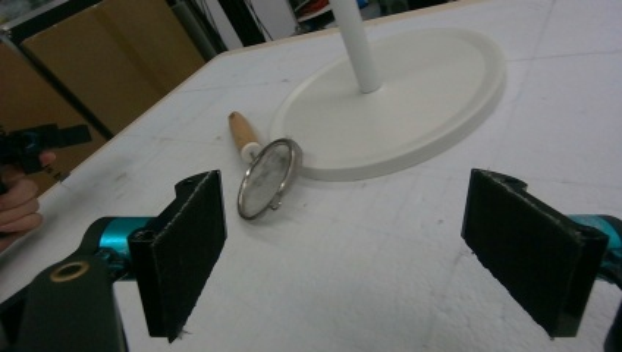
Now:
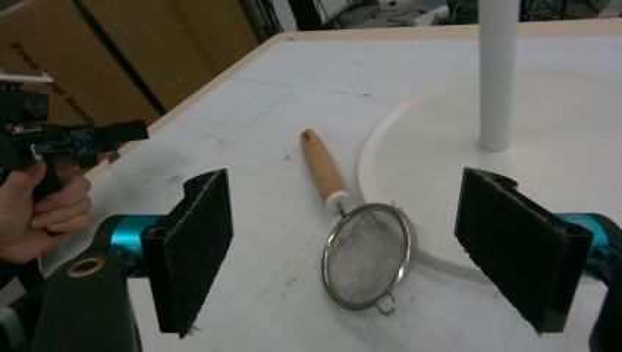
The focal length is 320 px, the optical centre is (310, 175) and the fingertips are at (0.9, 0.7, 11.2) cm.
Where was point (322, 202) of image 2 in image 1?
[240, 158]
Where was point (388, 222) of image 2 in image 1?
[286, 154]
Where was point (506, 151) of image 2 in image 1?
[378, 91]
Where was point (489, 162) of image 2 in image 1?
[365, 100]
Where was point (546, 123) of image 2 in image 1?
[407, 68]
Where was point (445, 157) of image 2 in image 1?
[335, 105]
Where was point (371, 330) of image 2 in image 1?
[273, 233]
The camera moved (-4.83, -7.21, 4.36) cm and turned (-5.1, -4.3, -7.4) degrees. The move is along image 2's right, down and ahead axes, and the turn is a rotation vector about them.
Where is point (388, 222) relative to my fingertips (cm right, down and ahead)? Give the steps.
Same point in image 1: (286, 154)
Lens distortion: small
Without the rotation = (286, 154) rotated by (5.1, 4.3, 7.4) degrees = (315, 124)
Disparity in y = 124 - 222 = -98 px
Pixels from centre = 124 - 175 = -51 px
Depth = (focal length · move down - pixels from centre · move ahead) / disparity = (320 · (-7.21) - (-51) · 4.36) / (-98) = (-2307.2 - (-222.36)) / (-98) = -2084.84 / (-98) = 21.3 cm
Right of the camera = (x - centre x) · depth / focal length = (388 - 310) · 21.3 / 320 = 5.2 cm
Down from the camera = (y - centre y) · depth / focal length = (222 - 175) · 21.3 / 320 = 3.1 cm
Offset = (right, down, depth) - fingertips = (5.2, 3.1, 21.3) - (0.9, 0.7, 11.2) = (4.3, 2.4, 10.1) cm
Between the fingers? no
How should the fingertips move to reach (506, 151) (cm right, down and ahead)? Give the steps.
Same point in image 1: (378, 91)
Lens distortion: small
Without the rotation = (378, 91) rotated by (5.1, 4.3, 7.4) degrees = (418, 69)
Disparity in x = 418 - 506 = -88 px
Pixels from centre = 418 - 310 = 108 px
Depth = (focal length · move right - pixels from centre · move ahead) / disparity = (320 · (-4.83) - 108 · 4.36) / (-88) = (-1545.6 - 470.88) / (-88) = -2016.48 / (-88) = 22.9 cm
Right of the camera = (x - centre x) · depth / focal length = (506 - 310) · 22.9 / 320 = 14.0 cm
Down from the camera = (y - centre y) · depth / focal length = (151 - 175) · 22.9 / 320 = -1.7 cm
Offset = (right, down, depth) - fingertips = (14.0, -1.7, 22.9) - (0.9, 0.7, 11.2) = (13.1, -2.4, 11.7) cm
Between the fingers? no
